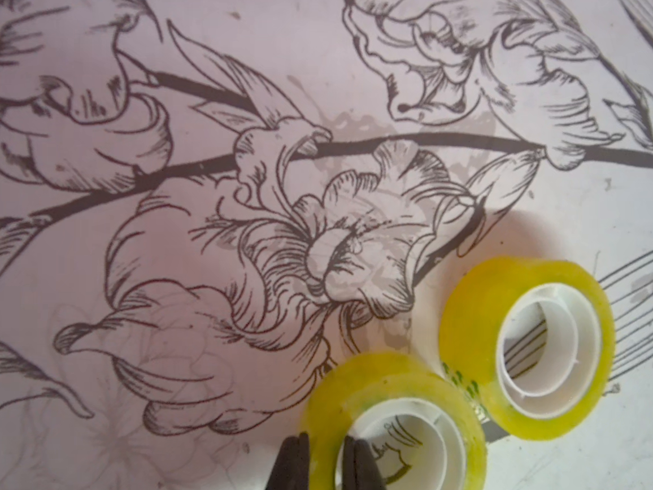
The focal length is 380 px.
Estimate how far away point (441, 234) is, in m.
0.114
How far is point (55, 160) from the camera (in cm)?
8.8
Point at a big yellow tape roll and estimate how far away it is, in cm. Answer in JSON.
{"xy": [527, 334], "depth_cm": 12.4}
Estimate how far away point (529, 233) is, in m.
0.122
